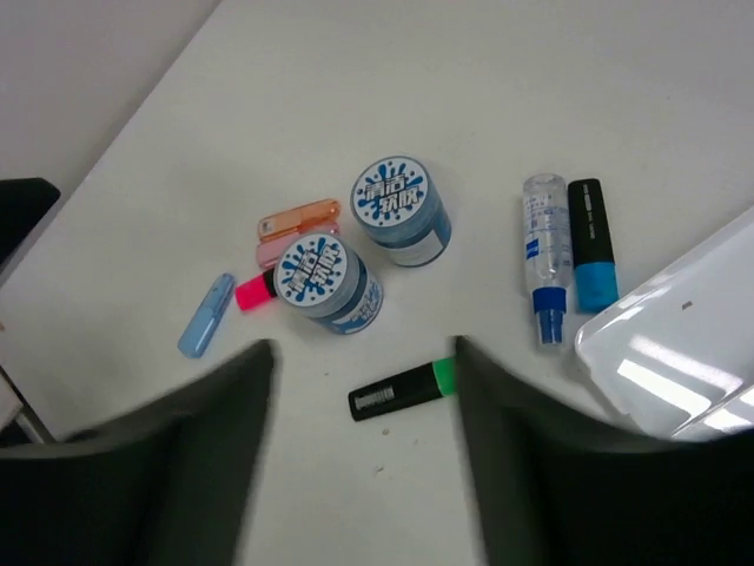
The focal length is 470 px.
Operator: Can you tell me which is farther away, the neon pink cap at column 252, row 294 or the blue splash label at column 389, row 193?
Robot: The neon pink cap is further.
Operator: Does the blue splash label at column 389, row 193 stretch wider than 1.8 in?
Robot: yes
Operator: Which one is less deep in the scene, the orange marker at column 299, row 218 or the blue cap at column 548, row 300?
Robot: The blue cap.
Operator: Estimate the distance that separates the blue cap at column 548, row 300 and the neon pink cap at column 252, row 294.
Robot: My estimate is 25.5 cm.
